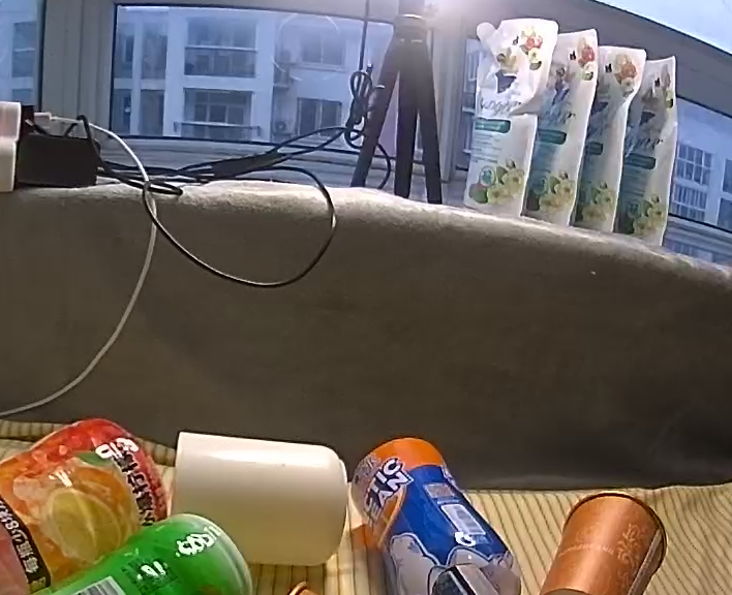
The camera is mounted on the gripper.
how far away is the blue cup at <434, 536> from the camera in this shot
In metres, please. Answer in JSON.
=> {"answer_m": 0.306}
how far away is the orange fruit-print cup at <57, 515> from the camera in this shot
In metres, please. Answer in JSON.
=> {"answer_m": 0.250}
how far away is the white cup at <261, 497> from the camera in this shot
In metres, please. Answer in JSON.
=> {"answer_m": 0.319}
